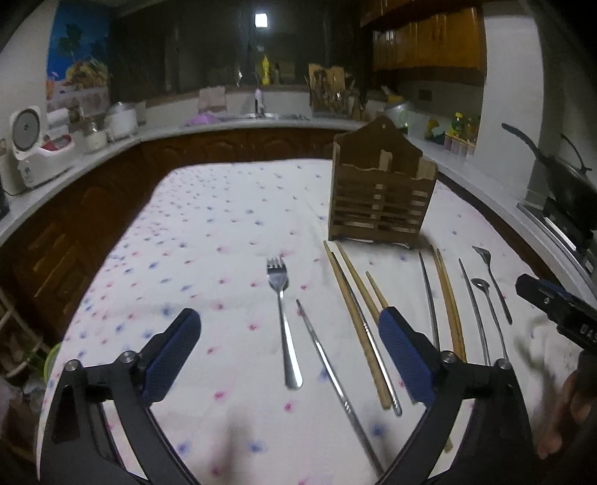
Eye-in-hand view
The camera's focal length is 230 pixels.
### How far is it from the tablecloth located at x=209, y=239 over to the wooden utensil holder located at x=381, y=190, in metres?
0.253 meters

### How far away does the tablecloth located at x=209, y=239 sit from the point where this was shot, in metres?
0.330 meters

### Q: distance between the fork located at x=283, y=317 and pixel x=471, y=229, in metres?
0.441 meters

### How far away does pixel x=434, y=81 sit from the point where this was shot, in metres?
1.066 meters

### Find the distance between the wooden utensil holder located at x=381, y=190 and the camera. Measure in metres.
0.282 meters

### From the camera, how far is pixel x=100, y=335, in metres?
0.181 meters

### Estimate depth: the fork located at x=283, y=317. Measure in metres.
0.226 meters

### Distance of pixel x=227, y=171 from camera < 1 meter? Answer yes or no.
Yes

